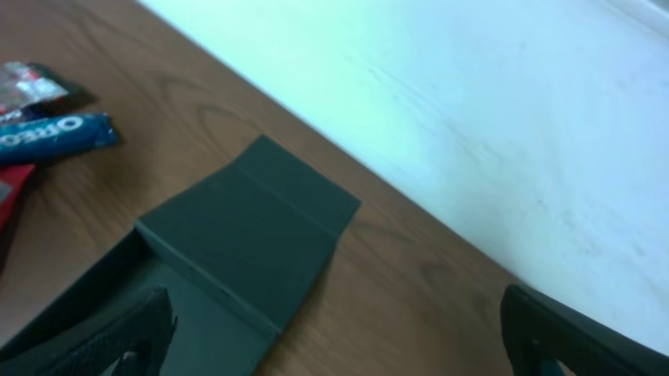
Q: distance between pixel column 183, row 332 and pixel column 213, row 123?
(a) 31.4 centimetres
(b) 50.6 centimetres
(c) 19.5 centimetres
a
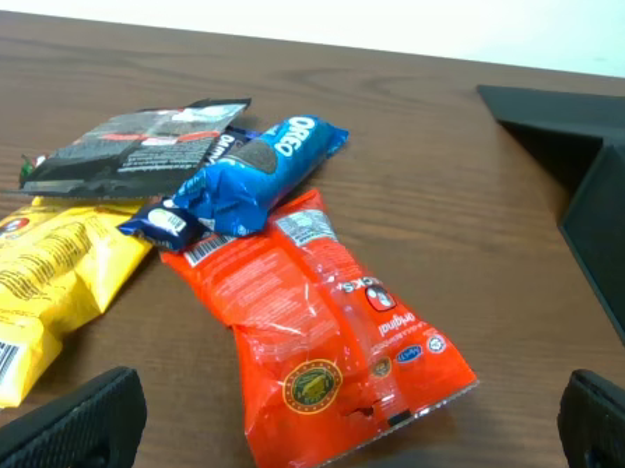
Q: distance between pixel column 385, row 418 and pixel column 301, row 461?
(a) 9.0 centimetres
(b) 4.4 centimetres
b
